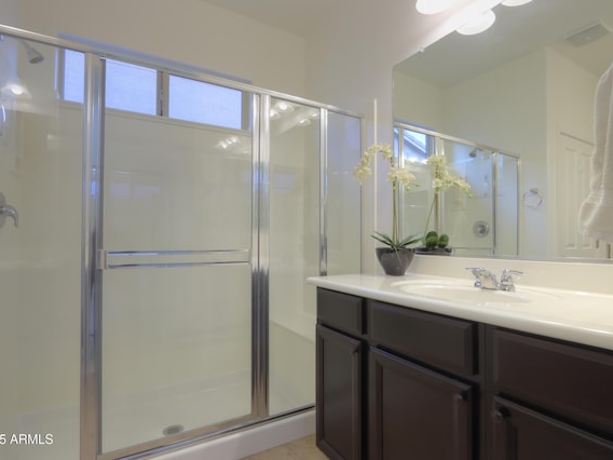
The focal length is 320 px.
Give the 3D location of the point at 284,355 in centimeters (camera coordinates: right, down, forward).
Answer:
(-13, 78, 202)

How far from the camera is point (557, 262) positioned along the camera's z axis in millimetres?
1130

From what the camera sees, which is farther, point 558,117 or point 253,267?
point 253,267

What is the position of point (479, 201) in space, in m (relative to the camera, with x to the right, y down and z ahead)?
(0.81, -0.13, 1.47)

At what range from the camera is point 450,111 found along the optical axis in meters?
1.54

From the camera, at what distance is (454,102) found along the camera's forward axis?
1.53 meters

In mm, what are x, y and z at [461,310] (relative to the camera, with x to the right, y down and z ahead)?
(407, 211, 831)

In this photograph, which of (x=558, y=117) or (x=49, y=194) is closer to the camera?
(x=558, y=117)

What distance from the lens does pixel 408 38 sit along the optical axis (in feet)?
5.80

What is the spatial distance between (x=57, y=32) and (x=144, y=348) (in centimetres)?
198

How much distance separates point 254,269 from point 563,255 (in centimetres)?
144

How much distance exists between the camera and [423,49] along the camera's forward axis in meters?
1.65

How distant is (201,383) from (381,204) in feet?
5.33

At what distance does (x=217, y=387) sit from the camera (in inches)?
81.1

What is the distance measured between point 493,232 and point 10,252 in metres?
2.26

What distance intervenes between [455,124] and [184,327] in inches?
82.4

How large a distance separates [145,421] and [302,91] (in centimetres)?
260

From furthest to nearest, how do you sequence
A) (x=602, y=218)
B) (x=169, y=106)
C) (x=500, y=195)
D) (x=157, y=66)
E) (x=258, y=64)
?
(x=258, y=64) → (x=169, y=106) → (x=157, y=66) → (x=500, y=195) → (x=602, y=218)

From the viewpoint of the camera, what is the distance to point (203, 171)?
6.94ft

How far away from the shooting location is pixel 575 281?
3.50 feet

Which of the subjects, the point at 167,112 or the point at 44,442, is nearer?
the point at 44,442

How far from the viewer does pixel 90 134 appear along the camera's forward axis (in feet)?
4.95

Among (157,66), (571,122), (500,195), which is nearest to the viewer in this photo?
(571,122)
